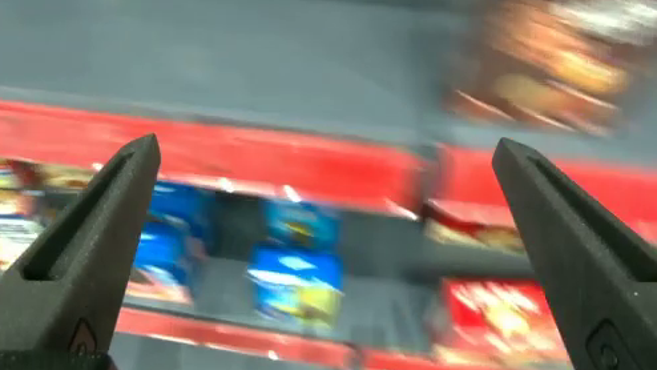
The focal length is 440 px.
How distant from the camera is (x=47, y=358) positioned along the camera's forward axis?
5.9cm

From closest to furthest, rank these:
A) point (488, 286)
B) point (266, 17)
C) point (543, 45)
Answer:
point (543, 45), point (266, 17), point (488, 286)

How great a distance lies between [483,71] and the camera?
26.2cm

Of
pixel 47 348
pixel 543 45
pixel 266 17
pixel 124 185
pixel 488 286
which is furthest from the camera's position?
pixel 488 286

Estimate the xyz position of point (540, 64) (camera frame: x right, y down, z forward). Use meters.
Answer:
(0.115, -0.066, 0.242)

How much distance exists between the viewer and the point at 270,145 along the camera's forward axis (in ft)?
0.949

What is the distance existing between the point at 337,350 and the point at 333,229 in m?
0.165

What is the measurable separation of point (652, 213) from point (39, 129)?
39.7cm

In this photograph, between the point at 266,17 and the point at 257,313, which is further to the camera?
the point at 257,313

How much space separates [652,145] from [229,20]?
1.008 ft

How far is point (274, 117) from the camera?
0.955 feet

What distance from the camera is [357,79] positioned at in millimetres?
323

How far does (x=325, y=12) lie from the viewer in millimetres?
365

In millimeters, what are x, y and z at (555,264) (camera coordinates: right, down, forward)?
(49, 17, 99)

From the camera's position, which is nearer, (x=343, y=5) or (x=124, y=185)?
(x=124, y=185)

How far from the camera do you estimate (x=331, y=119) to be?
298 mm

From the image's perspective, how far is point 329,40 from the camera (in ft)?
1.131

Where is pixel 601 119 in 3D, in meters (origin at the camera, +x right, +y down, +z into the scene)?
(0.160, -0.039, 0.266)

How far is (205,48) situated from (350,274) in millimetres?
428

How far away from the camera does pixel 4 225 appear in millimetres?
497

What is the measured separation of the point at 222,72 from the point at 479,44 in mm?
174

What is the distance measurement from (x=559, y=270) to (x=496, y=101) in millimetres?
190
